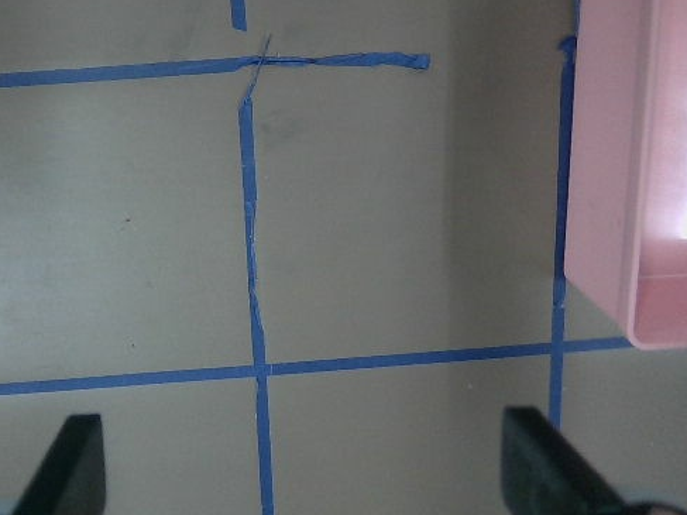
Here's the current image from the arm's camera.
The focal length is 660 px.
> In the wrist camera image, what side-to-side and up-down translation aligns the tool tip with the pink bin at 634,172 in cm? Reply in plain English.
The offset is 21.8 cm right and 4.3 cm up.
> What is the remaining forward travel for the fingers to reach the pink bin at 634,172 in cm? Reply in plain English.
Approx. 24.3 cm.
